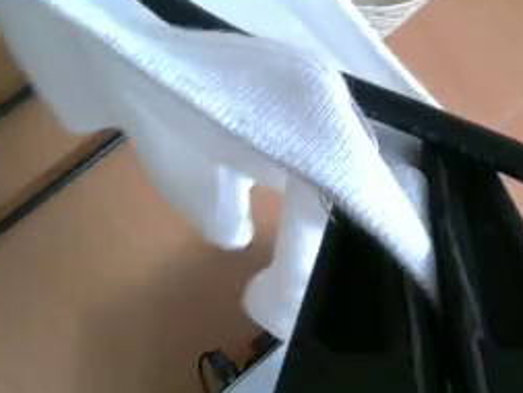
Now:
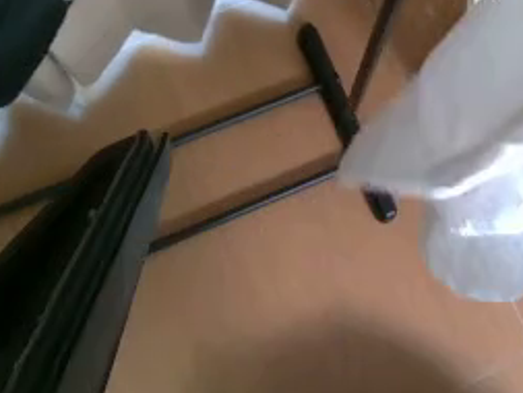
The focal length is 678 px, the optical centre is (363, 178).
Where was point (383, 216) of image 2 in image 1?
hidden
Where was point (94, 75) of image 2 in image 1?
out of view
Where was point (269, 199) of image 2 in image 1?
[109, 147]
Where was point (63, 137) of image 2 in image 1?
out of view
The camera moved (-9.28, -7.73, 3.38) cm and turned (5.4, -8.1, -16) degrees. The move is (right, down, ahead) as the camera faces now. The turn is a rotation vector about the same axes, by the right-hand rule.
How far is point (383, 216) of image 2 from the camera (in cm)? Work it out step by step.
Same point in image 1: hidden, so can't triangulate
Depth by eye ≈ 124.6 cm
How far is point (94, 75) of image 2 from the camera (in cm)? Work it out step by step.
Same point in image 1: out of view, so can't triangulate
Depth by eye ≈ 119.6 cm
